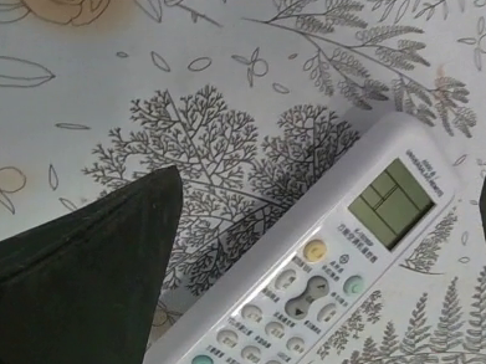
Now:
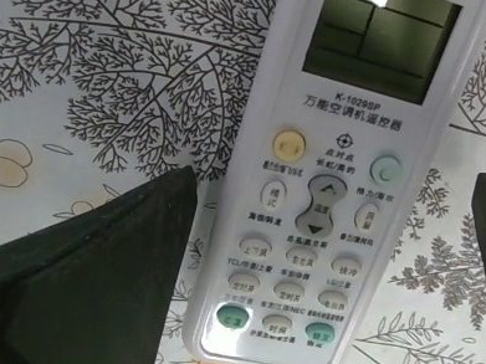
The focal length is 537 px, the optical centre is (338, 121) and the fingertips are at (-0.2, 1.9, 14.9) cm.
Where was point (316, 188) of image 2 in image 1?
[314, 284]
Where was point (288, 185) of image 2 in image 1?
[298, 277]
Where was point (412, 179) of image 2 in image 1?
[364, 295]
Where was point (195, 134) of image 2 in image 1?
[236, 262]
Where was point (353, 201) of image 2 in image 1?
[326, 300]
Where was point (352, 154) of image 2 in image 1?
[342, 268]
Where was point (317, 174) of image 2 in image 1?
[317, 275]
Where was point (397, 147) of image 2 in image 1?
[367, 272]
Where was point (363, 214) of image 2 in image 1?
[328, 310]
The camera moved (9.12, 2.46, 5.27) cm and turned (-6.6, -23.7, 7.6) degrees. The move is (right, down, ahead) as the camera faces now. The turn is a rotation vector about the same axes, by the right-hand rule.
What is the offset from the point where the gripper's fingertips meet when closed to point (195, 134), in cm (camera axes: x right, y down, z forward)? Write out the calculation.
Same point in image 1: (236, 262)
Lens distortion: small
Corrected for the turn = (236, 262) rotated by (6.6, 23.7, -7.6) degrees = (476, 196)
Shift in x = 476 - 195 = 281 px
Pixels from centre = 476 - 338 = 138 px
Depth = (focal length * move right - pixels from centre * move ahead) / shift = (537 * 9.12 - 138 * 5.27) / 281 = (4897.44 - 727.26) / 281 = 4170.18 / 281 = 14.8 cm
Right of the camera = (x - centre x) * depth / focal length = (195 - 338) * 14.8 / 537 = -3.9 cm
Down from the camera = (y - centre y) * depth / focal length = (134 - 121) * 14.8 / 537 = 0.4 cm
Offset = (right, down, depth) - fingertips = (-3.9, 0.4, 14.8) - (-0.2, 1.9, 14.9) = (-3.7, -1.5, -0.1) cm
If I closed now, would that point be between the fingertips? maybe
